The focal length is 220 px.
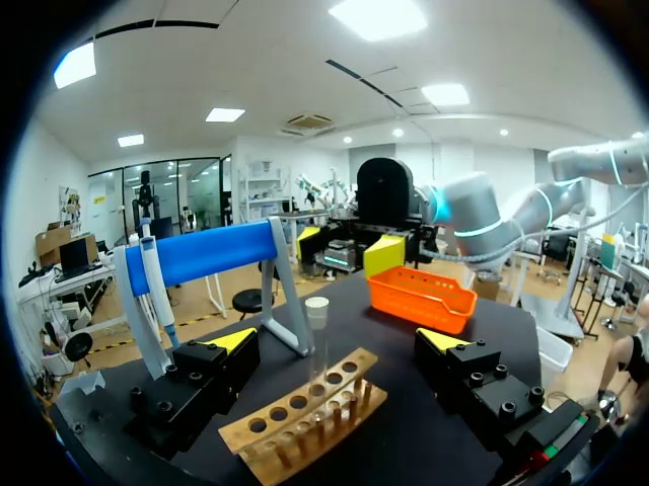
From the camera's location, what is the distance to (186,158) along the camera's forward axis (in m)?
4.19

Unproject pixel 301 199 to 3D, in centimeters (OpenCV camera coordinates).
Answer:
(-86.5, -139.8, 550.8)

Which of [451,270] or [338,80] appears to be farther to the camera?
[451,270]

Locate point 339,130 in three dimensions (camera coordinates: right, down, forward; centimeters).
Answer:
(9.9, -267.2, 413.3)

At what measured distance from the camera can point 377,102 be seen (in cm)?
281.6

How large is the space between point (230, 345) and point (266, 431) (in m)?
0.18

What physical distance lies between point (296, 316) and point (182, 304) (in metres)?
2.31

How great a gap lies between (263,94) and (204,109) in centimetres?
107.6

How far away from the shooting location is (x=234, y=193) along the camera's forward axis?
4.47 metres

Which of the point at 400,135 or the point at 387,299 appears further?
the point at 400,135

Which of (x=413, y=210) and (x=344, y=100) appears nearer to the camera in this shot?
(x=413, y=210)

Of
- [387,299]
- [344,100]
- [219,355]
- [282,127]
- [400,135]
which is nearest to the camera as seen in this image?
[219,355]

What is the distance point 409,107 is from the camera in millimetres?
2886

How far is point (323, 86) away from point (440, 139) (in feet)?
10.57

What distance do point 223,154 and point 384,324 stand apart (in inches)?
236.52

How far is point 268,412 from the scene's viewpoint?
0.19 metres

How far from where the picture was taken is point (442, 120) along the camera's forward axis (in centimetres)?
301.6

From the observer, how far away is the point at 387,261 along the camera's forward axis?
0.20 metres

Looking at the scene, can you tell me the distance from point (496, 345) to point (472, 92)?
3.22m

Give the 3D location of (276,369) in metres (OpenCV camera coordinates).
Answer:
(-0.112, 0.224, 0.361)

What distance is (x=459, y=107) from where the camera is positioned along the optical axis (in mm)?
2463

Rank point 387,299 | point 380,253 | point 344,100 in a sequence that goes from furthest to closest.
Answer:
point 344,100 → point 387,299 → point 380,253

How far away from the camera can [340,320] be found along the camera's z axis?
1.745 ft
